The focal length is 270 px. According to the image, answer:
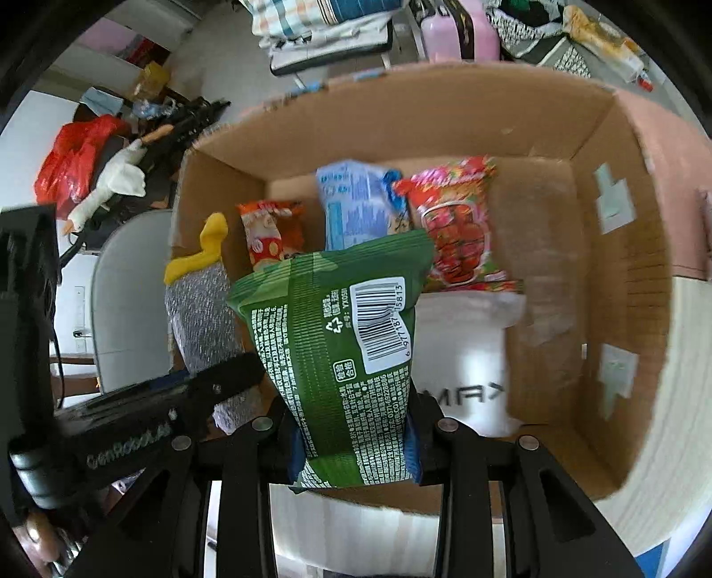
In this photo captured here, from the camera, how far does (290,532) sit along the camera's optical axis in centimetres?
30.1

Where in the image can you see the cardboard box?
(632, 276)

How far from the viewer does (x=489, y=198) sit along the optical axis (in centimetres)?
20.7

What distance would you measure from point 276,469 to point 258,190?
0.262 meters

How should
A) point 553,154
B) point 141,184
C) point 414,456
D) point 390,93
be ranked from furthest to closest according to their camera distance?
1. point 141,184
2. point 553,154
3. point 390,93
4. point 414,456

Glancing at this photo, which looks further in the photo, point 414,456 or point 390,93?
point 390,93

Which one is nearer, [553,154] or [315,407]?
[315,407]

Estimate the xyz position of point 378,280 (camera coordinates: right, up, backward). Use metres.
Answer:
(0.008, 0.006, -0.084)

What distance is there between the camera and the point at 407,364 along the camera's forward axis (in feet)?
0.272

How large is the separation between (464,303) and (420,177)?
0.107 meters

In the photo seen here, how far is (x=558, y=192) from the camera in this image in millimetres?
182

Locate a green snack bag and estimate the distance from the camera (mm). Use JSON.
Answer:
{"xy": [343, 356], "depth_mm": 82}

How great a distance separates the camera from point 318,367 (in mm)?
82

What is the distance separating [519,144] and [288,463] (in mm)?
255

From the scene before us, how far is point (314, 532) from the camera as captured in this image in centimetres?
28.7

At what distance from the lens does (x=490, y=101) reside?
12.8 cm

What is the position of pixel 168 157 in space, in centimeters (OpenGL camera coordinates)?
(-106.0, 83.0, -115.5)

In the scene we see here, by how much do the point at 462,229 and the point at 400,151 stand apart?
0.088m

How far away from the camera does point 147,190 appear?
1.121m
